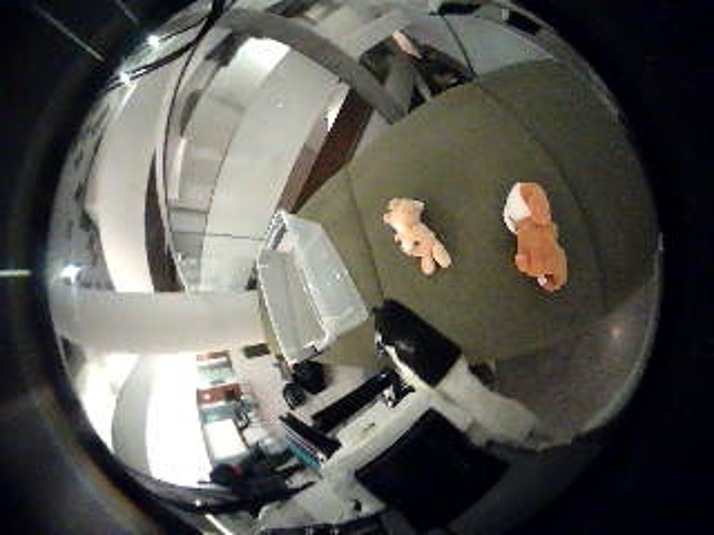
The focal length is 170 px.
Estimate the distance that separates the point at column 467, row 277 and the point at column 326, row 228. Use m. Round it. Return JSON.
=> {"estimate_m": 0.51}
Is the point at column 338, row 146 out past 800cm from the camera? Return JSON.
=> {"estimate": false}
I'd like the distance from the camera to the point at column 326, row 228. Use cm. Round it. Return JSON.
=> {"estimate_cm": 65}
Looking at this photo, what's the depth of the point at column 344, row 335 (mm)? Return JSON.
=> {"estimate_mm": 575}
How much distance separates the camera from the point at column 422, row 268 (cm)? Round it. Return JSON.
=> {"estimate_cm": 37}
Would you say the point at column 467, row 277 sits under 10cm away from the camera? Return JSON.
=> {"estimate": false}
